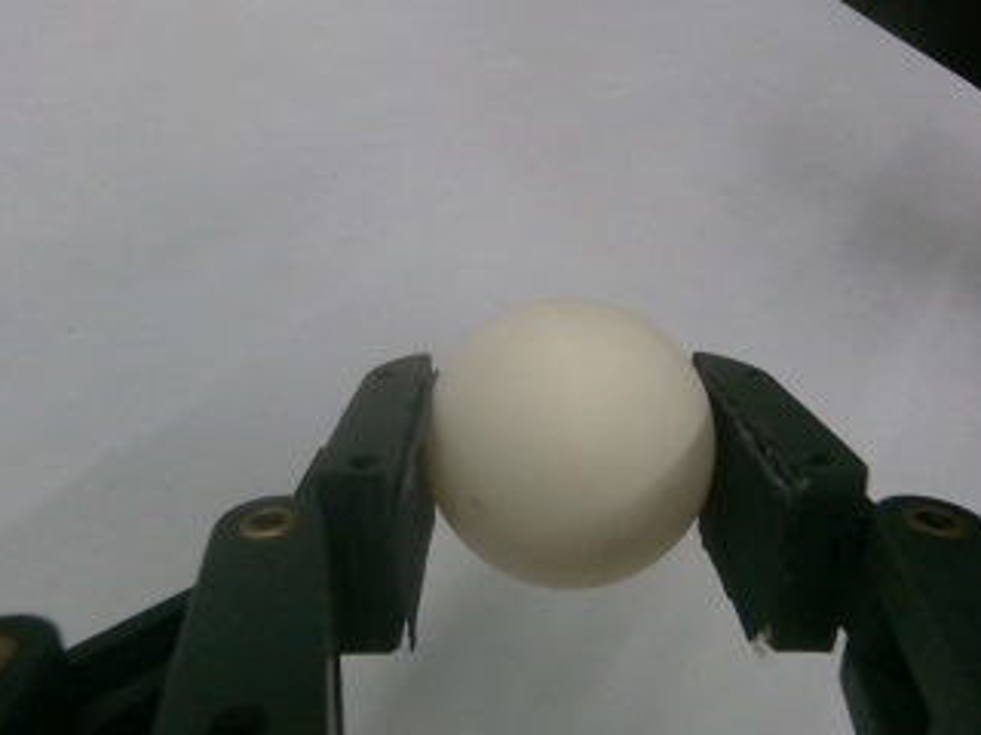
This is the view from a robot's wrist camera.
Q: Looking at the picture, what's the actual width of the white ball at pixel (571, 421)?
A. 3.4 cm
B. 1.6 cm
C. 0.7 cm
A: A
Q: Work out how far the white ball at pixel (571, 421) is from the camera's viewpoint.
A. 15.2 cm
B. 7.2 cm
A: B
